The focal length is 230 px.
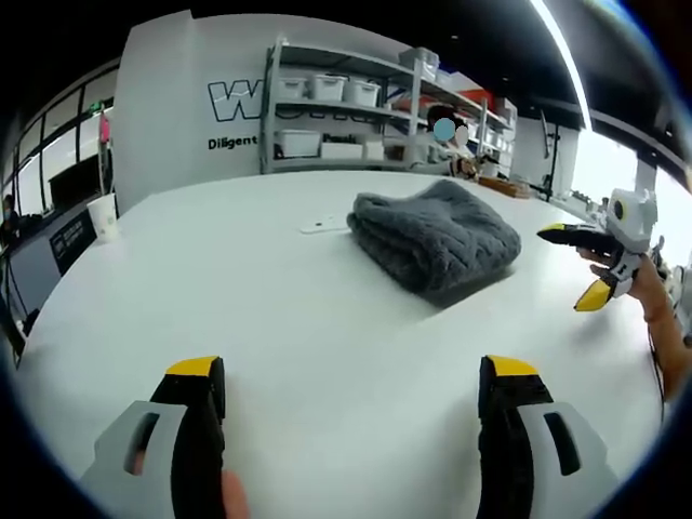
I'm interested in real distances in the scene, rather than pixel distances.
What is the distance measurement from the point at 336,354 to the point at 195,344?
105 millimetres

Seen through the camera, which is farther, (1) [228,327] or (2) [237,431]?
(1) [228,327]

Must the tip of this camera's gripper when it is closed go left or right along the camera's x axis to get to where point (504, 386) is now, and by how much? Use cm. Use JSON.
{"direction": "right", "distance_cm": 6.3}

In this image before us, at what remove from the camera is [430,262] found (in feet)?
0.576

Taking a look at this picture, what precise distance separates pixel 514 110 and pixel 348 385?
240.02 inches

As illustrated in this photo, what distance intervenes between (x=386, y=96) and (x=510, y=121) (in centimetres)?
305.2

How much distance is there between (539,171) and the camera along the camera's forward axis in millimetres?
3704

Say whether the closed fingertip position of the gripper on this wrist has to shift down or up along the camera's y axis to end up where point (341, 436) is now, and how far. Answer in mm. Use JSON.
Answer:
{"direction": "down", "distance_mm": 42}

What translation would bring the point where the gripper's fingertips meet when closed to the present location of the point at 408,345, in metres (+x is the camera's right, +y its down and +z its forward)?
(0.044, 0.011, 0.029)

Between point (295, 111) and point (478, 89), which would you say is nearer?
point (295, 111)

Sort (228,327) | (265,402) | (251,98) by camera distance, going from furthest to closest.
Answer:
(251,98)
(228,327)
(265,402)

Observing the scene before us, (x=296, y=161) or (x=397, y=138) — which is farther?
(x=397, y=138)

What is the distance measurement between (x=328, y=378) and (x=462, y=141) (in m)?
2.047

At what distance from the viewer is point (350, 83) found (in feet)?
5.583

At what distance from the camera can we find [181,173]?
1748 millimetres

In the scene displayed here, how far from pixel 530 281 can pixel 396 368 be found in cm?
23.9

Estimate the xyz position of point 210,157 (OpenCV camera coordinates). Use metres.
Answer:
(-1.440, -1.049, 1.873)

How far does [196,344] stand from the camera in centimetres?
13.2

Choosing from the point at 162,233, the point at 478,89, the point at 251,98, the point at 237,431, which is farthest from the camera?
the point at 478,89

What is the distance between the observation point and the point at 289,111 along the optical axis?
6.751 ft

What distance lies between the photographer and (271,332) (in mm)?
155

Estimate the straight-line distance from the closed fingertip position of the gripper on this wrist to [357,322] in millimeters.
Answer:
49

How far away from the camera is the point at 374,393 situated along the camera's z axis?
119 millimetres

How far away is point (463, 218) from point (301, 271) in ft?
0.615

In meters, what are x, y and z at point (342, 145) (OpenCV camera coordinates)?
(-0.084, -1.166, 2.150)

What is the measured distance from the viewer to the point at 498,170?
12.011 feet

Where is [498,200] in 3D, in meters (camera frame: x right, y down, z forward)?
(0.604, -0.239, 0.772)
